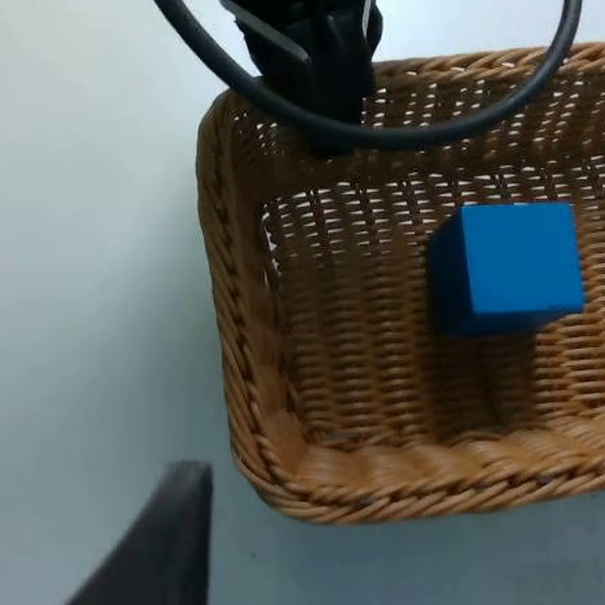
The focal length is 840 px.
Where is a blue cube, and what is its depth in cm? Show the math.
Location: (505, 269)
Endpoints: (429, 275), (579, 257)
Apparent size = √((579 - 429)² + (275 - 257)²) = 151 px
Actual size ≈ 7.3 cm
Distance from the camera = focal length · actual size / apparent size = 840 · 7.3 / 151 = 40.6 cm
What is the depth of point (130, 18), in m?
0.494
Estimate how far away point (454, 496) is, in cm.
32.8
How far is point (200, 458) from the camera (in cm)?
41.8
